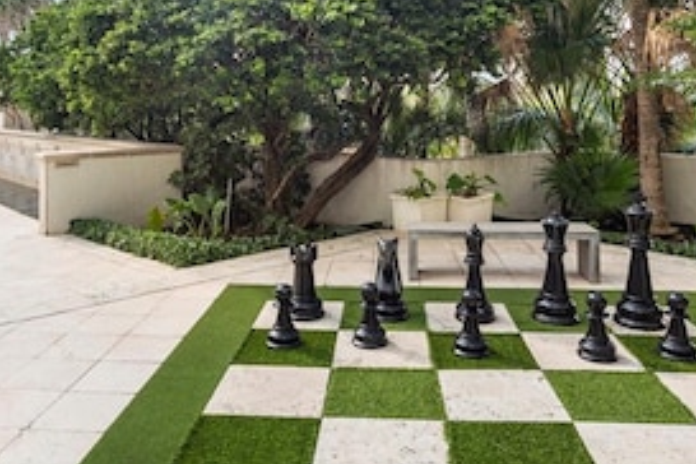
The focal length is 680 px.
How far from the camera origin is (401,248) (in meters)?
8.12

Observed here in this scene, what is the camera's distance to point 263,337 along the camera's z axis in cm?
509

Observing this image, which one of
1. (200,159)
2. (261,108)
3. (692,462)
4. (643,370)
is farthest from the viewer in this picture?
(200,159)

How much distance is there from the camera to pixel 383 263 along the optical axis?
17.6ft

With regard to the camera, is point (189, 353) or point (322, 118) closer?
point (189, 353)

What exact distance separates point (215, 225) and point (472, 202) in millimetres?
3341

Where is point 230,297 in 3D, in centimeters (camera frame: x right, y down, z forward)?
(-104, 52, 619)

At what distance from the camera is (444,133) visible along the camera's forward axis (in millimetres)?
10669

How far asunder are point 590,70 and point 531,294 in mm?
4416

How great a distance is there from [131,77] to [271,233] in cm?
272

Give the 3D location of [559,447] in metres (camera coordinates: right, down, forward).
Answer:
(1.01, 0.98, 3.49)

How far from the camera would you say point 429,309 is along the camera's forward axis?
576 cm

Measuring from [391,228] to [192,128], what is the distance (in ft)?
10.5

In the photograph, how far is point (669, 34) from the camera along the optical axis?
26.8 ft

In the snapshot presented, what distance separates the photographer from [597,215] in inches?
376

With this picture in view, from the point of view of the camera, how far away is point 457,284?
6.62 meters

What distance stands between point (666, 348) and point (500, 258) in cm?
303

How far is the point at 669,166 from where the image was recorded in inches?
388

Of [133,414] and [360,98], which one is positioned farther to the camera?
[360,98]

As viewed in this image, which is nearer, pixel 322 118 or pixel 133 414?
pixel 133 414

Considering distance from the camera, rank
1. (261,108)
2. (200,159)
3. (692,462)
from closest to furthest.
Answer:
(692,462) < (261,108) < (200,159)

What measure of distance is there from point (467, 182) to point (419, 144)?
1858mm

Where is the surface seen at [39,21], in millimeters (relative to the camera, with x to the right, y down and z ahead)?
(-6148, -4230, 12886)
